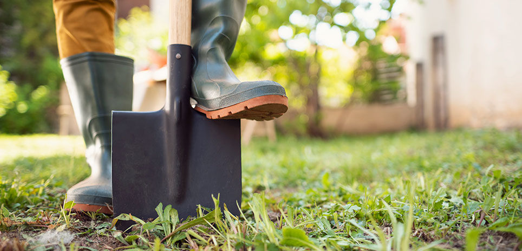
I'm trying to figure out if the tree trunk or the shovel blade is closer to the camera. Which?

The shovel blade

The shovel blade: how wide in cm?

21.2 cm

Give your best guess for how wide the rubber boot at x=95, y=119 is. (in cm)

11.9 cm

